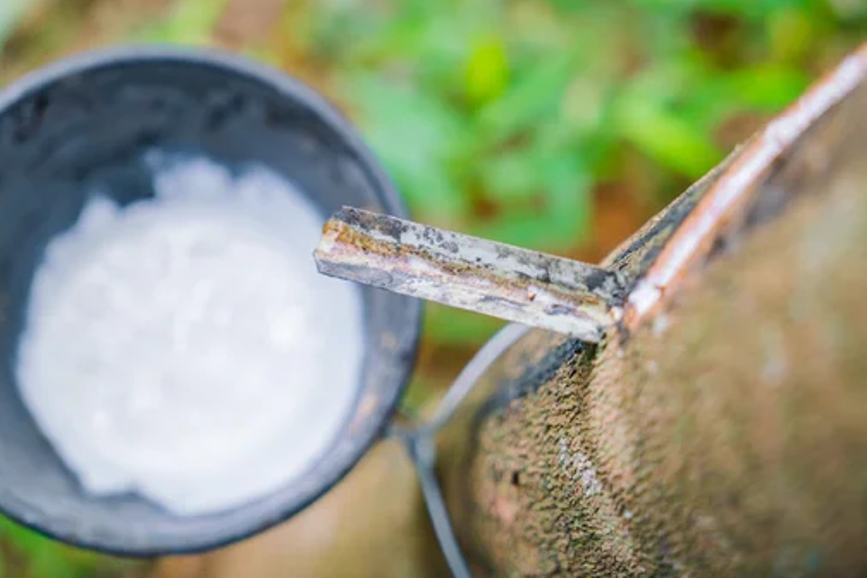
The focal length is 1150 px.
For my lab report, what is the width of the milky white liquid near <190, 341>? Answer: Around 10.9 cm.
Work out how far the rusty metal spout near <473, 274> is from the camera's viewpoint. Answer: Around 21.9 cm.
